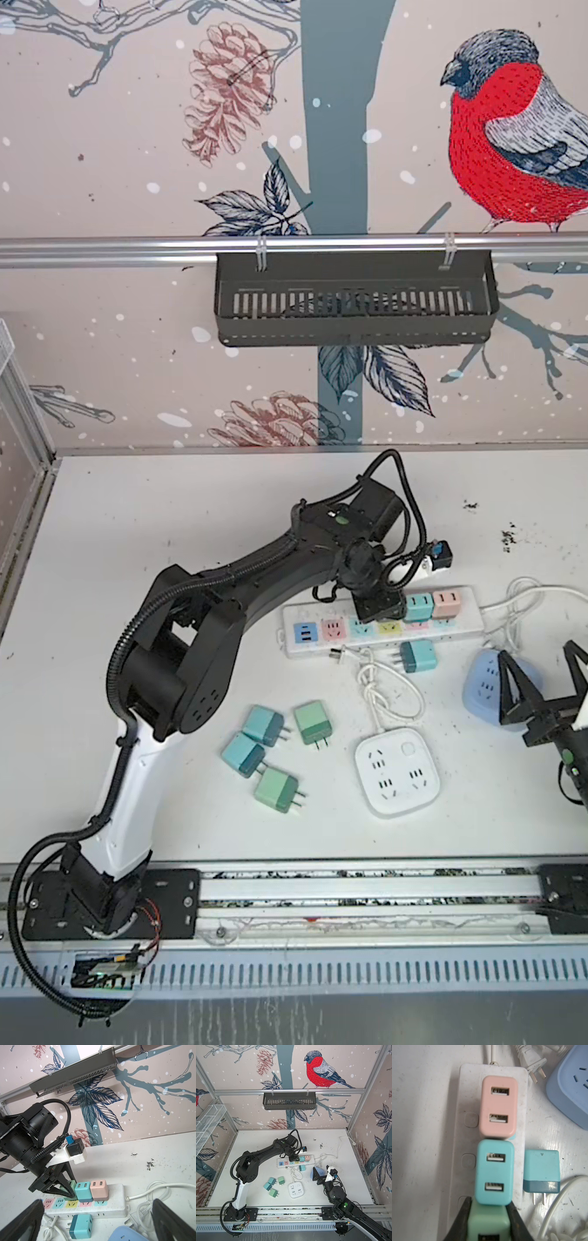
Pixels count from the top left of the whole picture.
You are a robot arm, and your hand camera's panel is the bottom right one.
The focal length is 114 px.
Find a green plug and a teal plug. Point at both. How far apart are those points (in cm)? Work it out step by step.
Green plug: at (488, 1222), depth ≈ 6.7 cm
Teal plug: at (494, 1172), depth ≈ 7.6 cm
Offset across the image ≈ 2.6 cm
Depth offset = 7.6 − 6.7 = 0.9 cm
Straight-line distance = √(offset across the image² + depth offset²) = √(2.6² + 0.9²) = 2.8 cm
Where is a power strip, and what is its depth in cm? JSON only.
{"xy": [463, 1140], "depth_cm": 12.3}
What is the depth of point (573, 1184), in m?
0.142
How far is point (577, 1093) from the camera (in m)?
0.125
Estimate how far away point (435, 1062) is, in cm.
15.8
